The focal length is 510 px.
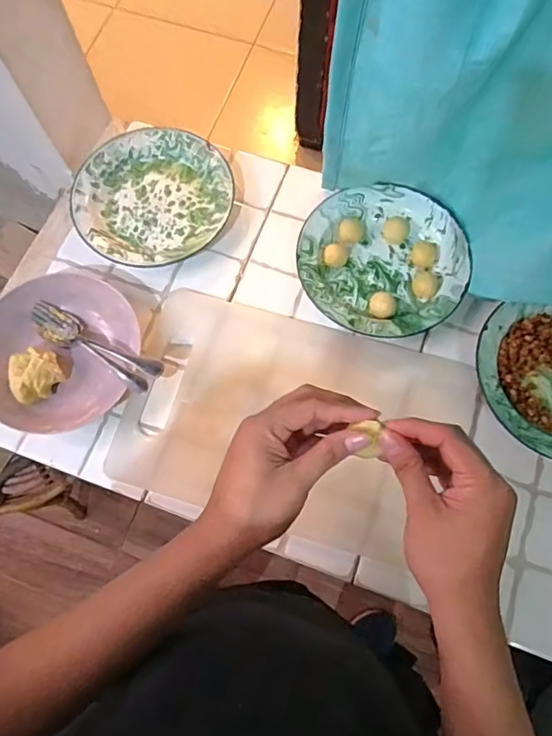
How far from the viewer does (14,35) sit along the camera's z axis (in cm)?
56.6

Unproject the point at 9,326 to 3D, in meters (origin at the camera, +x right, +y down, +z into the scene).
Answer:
(-0.323, -0.050, 0.617)

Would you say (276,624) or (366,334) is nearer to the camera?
(276,624)

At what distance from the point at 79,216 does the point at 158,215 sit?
0.101 meters

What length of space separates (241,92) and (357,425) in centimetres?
188.6

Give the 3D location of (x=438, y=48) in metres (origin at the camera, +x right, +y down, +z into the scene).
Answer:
(0.115, -0.227, 0.362)

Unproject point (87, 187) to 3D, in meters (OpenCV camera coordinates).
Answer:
(-0.255, -0.245, 0.690)

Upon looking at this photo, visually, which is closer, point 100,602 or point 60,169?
point 100,602

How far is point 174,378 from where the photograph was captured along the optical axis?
0.623 meters

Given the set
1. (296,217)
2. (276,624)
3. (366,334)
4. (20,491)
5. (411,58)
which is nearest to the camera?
(411,58)

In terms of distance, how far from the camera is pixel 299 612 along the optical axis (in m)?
0.491

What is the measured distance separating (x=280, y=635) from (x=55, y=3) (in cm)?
73.3

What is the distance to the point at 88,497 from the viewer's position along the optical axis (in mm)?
1428

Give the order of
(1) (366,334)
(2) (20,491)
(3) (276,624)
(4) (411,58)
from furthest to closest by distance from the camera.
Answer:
1. (2) (20,491)
2. (1) (366,334)
3. (3) (276,624)
4. (4) (411,58)

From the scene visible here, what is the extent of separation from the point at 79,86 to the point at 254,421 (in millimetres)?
565

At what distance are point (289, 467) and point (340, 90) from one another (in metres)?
0.328

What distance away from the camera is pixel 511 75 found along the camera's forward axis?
0.396 metres

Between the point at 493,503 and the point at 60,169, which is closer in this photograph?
the point at 493,503

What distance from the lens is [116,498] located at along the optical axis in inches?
56.09

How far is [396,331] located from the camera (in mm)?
613

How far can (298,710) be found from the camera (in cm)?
45.2

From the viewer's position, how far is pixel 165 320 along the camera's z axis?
2.130ft

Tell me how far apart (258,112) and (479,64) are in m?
1.754
